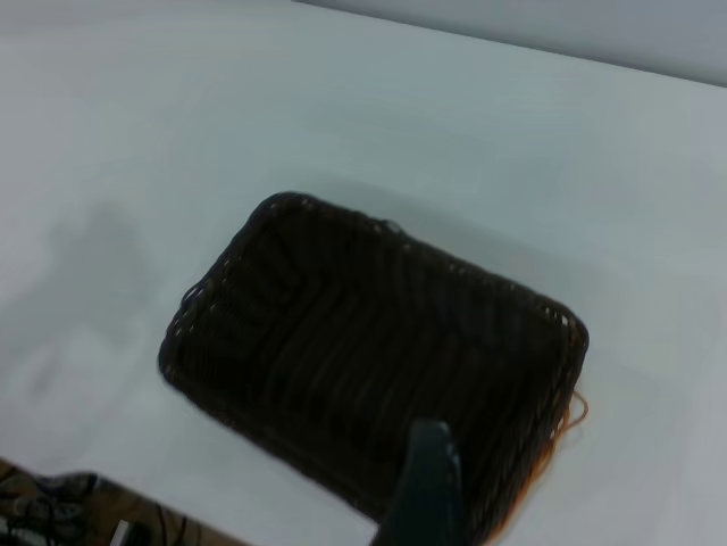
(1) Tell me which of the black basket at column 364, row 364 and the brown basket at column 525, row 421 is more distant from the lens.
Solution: The more distant is the black basket.
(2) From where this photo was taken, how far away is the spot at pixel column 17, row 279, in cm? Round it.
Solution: Estimated at 80 cm.
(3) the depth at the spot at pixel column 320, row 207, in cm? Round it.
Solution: The spot at pixel column 320, row 207 sits about 61 cm away.
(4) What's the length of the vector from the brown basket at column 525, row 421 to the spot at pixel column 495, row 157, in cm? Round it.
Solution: roughly 34 cm
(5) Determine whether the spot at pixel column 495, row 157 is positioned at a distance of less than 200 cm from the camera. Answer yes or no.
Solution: yes
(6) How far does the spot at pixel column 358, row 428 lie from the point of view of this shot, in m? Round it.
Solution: Approximately 0.63 m.
